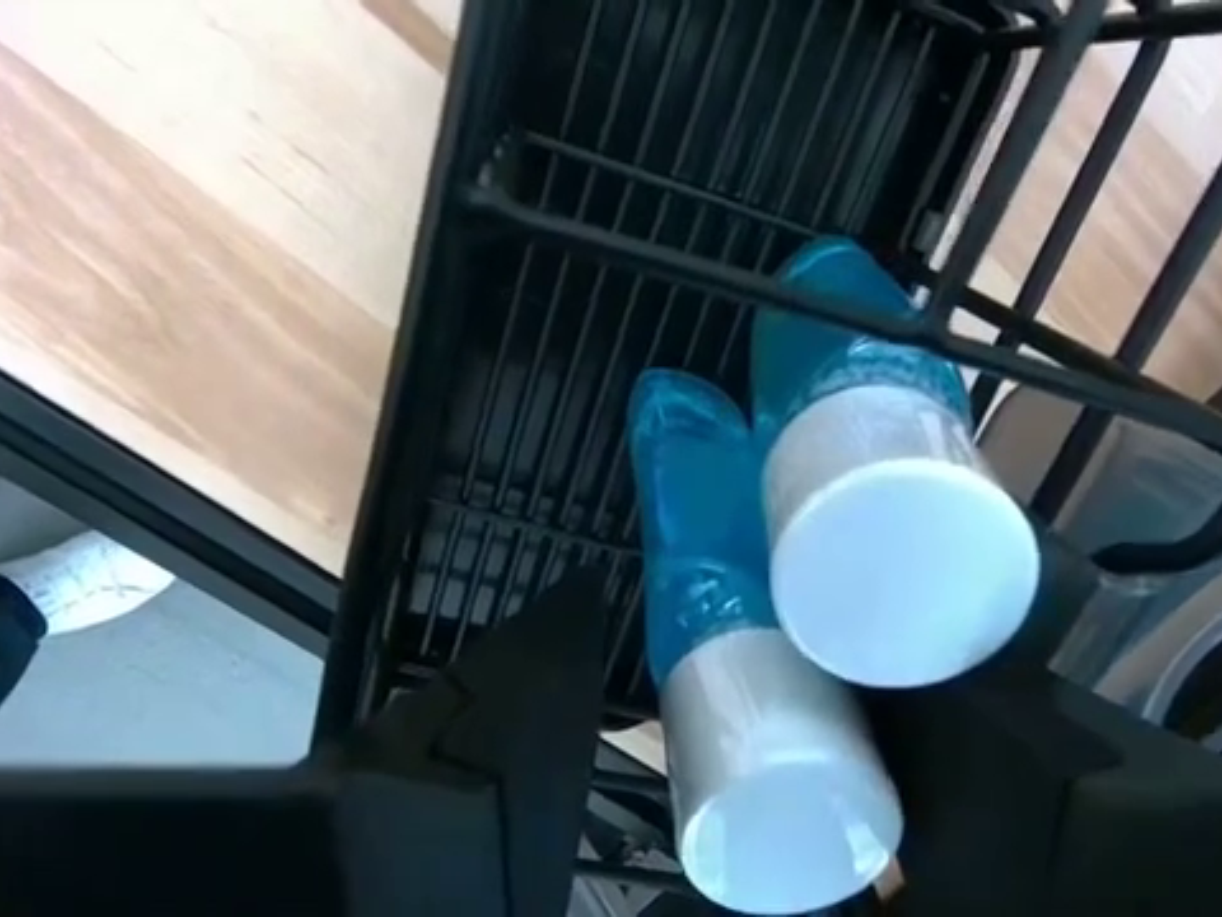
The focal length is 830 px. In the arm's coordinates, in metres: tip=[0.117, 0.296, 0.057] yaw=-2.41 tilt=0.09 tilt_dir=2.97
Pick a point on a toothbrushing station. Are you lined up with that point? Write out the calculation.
Toothbrushing station: at (591, 332)
Spot straight below the gripper: (725, 601)
Error right in the image ≈ -0.017 m
Error up in the image ≈ 0.020 m
Image right, in the arm's axes = (cos(yaw), sin(yaw)) = (cos(-2.41), sin(-2.41)) = (-0.744, -0.668)
Image up, in the arm's axes = (-sin(yaw), cos(yaw)) = (0.668, -0.744)
Move = error right * image right + error up * image up = -0.017 * (-0.744, -0.668) + 0.020 * (0.668, -0.744) = (0.026, -0.004) m
Target = tip + move = (0.117, 0.296) + (0.026, -0.004) = (0.143, 0.292) m
Length of the move = sqrt(0.026^2 + (-0.004)^2) = 0.026 m
Lined up (within 0.02 m)? 0.026 >= 0.02, so no
